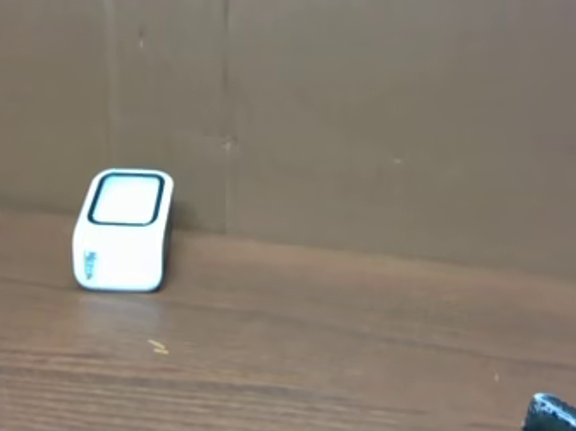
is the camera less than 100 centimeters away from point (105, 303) Yes.
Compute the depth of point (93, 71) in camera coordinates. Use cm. ~65.0 centimeters.
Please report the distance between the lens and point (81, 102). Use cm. ~66.9 centimeters.
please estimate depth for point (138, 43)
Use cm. ~62.8 centimeters.
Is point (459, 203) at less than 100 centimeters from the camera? Yes.
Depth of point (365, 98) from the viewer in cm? ~60.8 centimeters.
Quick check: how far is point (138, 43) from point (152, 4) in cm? ~4.7 centimeters.
